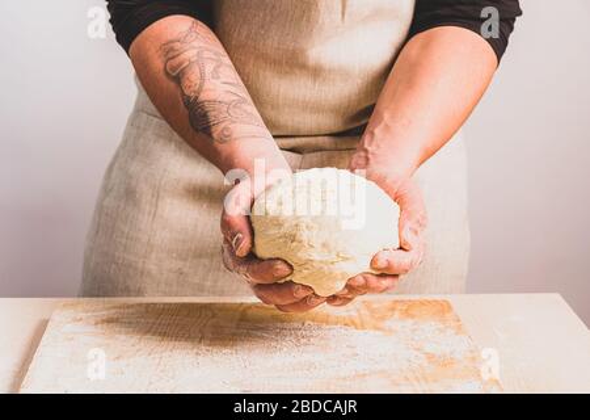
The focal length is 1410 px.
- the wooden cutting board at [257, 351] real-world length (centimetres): 49.3
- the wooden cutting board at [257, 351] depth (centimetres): 158.0
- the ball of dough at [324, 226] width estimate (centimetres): 15.7
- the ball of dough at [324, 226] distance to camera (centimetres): 154.6
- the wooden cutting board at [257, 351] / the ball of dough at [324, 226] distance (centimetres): 16.2
